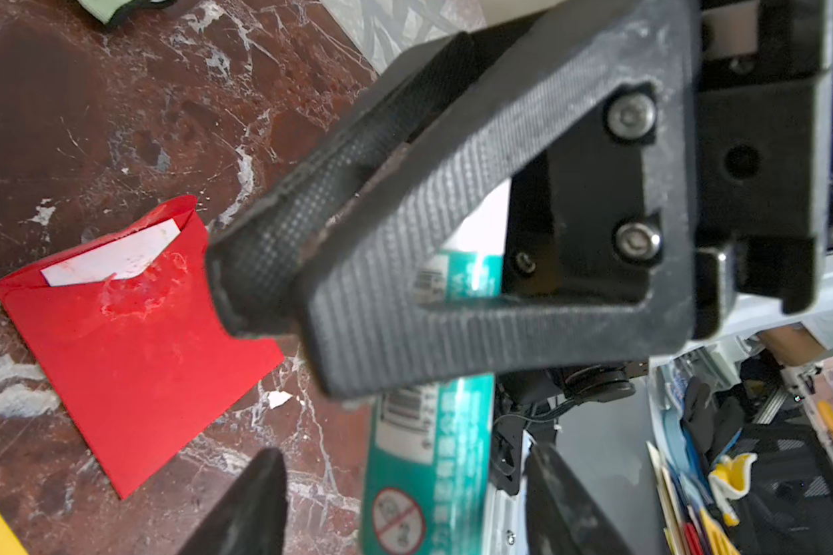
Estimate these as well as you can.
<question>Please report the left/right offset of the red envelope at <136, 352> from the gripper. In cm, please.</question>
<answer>Close to 14.1cm left.</answer>
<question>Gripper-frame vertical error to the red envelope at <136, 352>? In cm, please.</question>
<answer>Move the gripper 7.7cm down.</answer>
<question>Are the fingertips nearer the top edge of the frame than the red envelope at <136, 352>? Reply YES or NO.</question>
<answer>NO.</answer>
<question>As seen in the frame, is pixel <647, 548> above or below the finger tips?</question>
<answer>Pixel <647, 548> appears below the finger tips in the frame.</answer>
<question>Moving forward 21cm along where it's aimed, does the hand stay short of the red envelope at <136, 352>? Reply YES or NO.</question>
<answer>NO.</answer>
